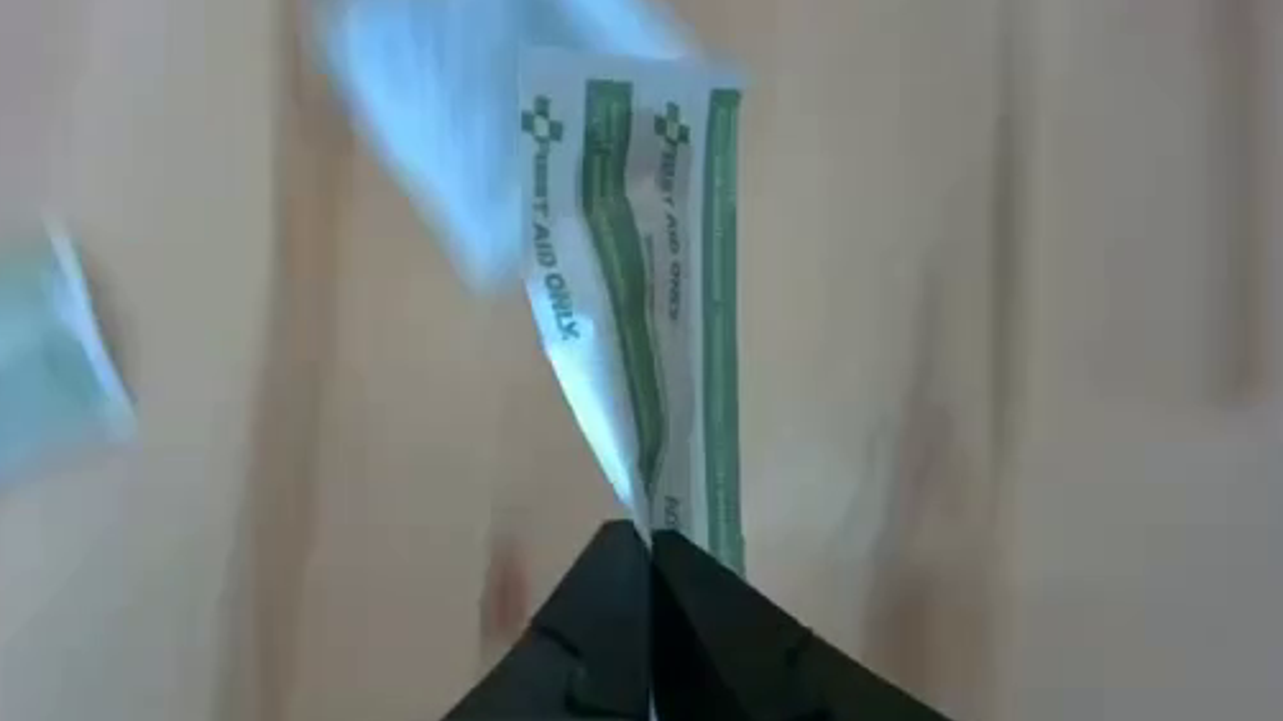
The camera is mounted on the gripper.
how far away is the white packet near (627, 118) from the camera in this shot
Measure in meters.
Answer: 0.100
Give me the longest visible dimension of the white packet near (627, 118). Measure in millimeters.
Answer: 55
